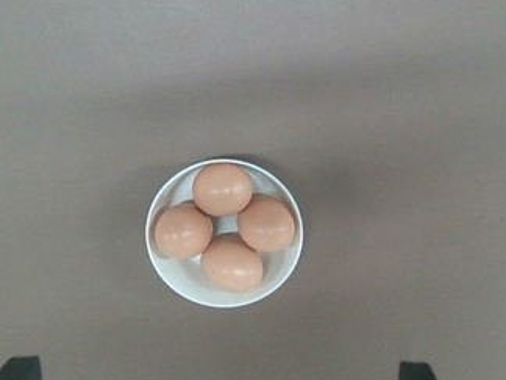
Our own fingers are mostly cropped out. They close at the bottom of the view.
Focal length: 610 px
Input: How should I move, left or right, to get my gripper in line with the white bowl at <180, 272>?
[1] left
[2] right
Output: [1] left
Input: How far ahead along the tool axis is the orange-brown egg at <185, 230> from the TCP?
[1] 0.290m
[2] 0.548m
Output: [1] 0.290m
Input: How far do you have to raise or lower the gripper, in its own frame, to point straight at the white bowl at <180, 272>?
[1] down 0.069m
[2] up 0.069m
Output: [1] down 0.069m
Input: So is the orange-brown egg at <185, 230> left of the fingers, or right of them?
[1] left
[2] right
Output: [1] left
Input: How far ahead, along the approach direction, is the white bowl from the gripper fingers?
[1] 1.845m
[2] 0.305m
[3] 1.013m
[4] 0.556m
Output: [2] 0.305m
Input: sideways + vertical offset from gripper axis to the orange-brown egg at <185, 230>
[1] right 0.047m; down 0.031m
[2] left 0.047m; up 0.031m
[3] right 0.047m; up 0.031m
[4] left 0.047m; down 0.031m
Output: [4] left 0.047m; down 0.031m
